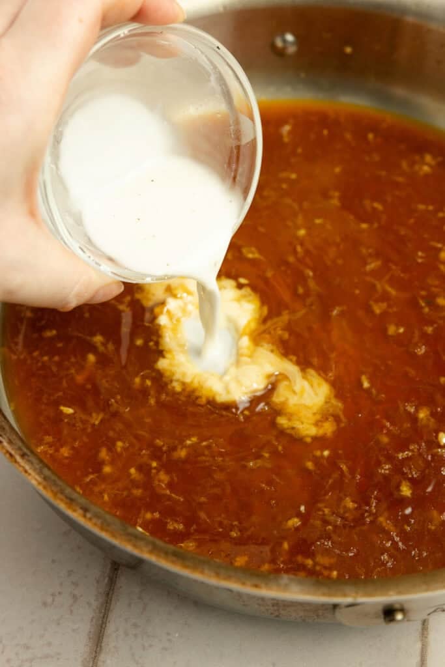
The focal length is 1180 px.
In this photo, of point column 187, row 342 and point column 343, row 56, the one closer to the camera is point column 187, row 342.
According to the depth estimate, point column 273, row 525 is 32.5 cm from the camera.
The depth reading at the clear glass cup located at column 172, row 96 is 35.2 cm.
